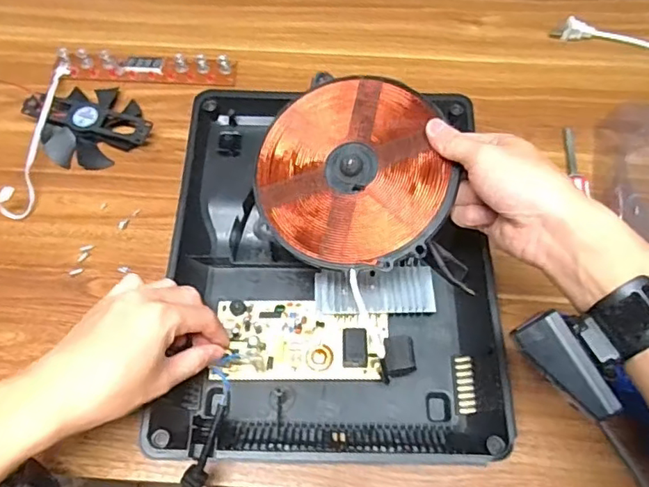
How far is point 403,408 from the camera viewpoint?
1.464 feet

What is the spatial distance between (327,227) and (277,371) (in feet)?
0.408

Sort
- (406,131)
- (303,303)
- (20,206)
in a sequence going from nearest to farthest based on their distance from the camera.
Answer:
(406,131) → (303,303) → (20,206)

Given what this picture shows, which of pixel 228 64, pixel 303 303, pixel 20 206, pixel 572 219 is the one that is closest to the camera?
pixel 572 219

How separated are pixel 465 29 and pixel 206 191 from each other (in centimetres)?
38.8

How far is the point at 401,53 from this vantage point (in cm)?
66.2

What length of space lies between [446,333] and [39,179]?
425mm

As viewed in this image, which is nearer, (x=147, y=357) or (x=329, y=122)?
(x=147, y=357)

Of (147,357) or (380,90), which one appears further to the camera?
(380,90)

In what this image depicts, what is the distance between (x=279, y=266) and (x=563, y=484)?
0.294 meters

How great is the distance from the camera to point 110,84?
61.8cm

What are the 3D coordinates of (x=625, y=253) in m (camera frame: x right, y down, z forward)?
(0.175, 0.006, 0.318)

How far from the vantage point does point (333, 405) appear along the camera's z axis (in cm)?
44.9

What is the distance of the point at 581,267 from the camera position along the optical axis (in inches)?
13.10

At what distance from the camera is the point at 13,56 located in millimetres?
646

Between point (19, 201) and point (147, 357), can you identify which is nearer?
point (147, 357)

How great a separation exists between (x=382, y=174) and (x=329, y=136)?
55 mm

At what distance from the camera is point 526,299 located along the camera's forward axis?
49.8 centimetres

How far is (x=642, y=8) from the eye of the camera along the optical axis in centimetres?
68.6

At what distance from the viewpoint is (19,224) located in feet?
1.764

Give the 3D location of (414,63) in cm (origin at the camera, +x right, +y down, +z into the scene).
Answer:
(10.7, -21.3, 64.9)

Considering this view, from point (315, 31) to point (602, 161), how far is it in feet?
1.174

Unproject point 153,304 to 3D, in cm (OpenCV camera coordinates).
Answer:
(-11.8, 4.2, 37.7)
